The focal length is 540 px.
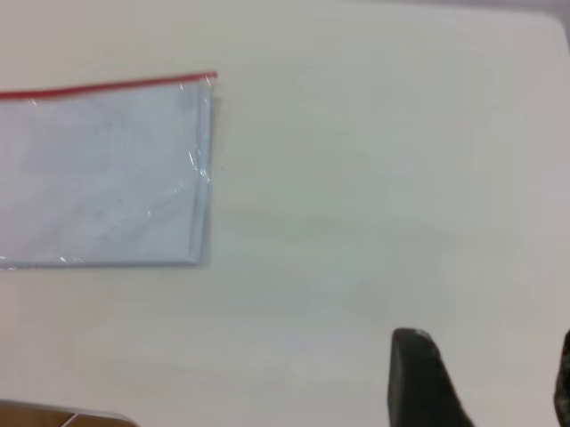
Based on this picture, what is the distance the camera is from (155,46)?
2.103 feet

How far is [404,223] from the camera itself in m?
0.511

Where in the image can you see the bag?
[98,170]

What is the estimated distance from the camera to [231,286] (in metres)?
0.479

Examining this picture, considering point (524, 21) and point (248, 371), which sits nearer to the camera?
point (248, 371)

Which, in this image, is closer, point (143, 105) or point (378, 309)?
point (378, 309)

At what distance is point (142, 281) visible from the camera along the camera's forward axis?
0.482 metres

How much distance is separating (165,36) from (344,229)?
0.332 metres

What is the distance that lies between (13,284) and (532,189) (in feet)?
1.606

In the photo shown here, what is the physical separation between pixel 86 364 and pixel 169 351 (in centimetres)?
6.7

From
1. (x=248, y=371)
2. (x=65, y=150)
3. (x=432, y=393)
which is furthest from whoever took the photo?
(x=65, y=150)

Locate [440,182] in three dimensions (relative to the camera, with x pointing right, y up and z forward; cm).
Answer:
(15.8, 3.5, 53.5)

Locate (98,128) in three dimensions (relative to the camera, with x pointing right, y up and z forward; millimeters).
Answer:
(-192, 95, 575)

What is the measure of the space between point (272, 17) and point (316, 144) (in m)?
0.205

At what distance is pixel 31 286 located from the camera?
48.2 centimetres

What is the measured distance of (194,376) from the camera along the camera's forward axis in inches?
17.20

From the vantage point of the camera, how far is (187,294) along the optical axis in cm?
47.5

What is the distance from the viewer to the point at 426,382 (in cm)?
9.7
